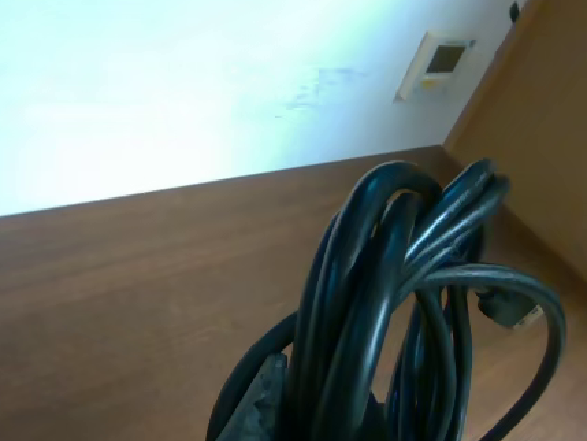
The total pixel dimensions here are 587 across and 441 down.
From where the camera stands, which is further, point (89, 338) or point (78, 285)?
point (78, 285)

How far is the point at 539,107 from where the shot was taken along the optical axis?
0.82m

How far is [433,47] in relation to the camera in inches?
29.24

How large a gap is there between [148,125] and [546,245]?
0.75 meters

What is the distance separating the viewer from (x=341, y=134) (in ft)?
2.61

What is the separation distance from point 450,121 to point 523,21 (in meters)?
0.23

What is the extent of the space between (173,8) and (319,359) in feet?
1.65

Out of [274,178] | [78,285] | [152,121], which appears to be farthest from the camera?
[274,178]

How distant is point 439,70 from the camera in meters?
0.80

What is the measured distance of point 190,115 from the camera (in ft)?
1.98

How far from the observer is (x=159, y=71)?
0.54 m

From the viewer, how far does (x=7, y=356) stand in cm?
45.2

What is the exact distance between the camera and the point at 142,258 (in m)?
0.58

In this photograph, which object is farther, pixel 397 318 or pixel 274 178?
pixel 274 178

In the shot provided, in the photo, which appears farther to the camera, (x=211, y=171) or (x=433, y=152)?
(x=433, y=152)

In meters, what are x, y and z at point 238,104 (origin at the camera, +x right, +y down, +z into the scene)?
(-0.076, -0.162, 0.630)

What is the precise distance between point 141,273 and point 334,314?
0.52 meters

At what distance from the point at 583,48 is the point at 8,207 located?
0.92 metres

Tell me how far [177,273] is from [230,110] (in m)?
0.23

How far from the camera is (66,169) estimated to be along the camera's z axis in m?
0.56

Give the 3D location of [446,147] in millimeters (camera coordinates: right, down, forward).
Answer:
(355, -169, 1007)

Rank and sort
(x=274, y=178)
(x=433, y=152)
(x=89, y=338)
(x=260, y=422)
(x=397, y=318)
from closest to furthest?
(x=260, y=422), (x=89, y=338), (x=397, y=318), (x=274, y=178), (x=433, y=152)

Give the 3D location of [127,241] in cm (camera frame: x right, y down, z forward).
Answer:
(-21.3, 2.8, 58.9)
